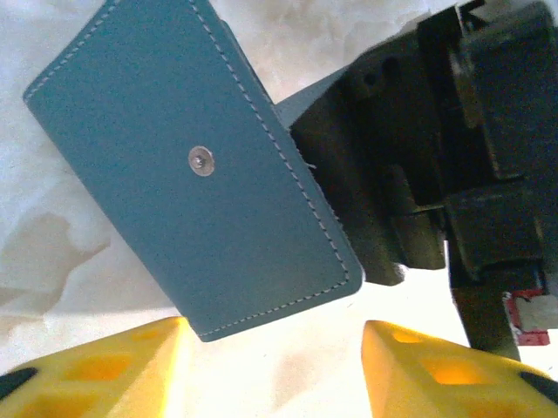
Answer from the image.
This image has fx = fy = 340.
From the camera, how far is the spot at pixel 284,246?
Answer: Approx. 0.090 m
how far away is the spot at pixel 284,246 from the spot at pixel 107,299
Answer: Approx. 0.082 m
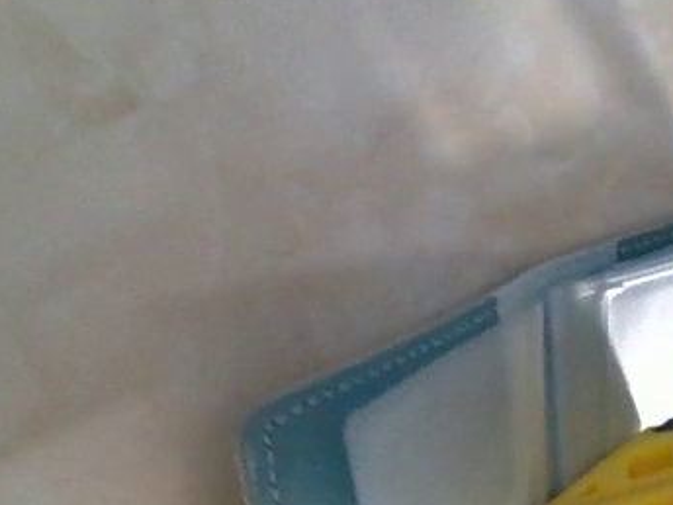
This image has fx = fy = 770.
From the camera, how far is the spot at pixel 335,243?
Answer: Approx. 0.137 m
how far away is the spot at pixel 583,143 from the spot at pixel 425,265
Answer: Approx. 0.047 m
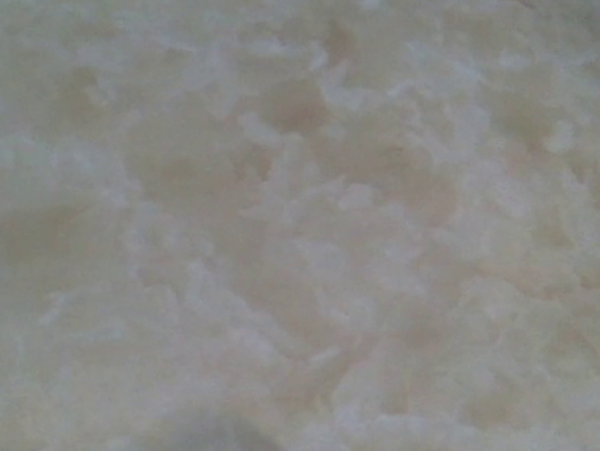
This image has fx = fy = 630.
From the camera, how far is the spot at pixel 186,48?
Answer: Approx. 0.341 m
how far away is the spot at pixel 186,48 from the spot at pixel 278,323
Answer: Approx. 0.161 m
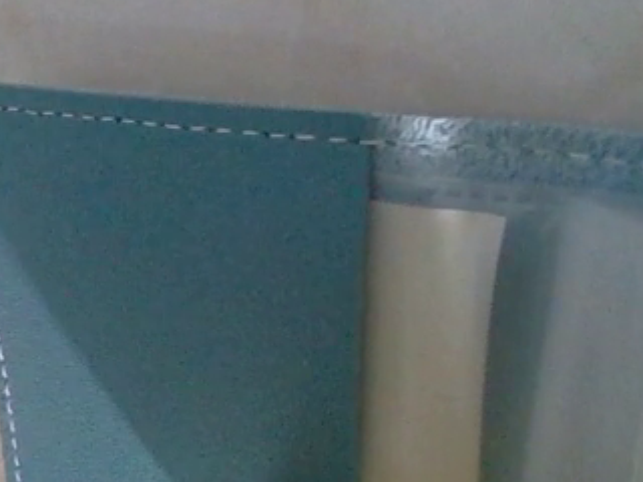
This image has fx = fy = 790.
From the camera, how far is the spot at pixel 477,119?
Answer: Approx. 0.074 m
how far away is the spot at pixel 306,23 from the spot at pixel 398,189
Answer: Approx. 0.020 m
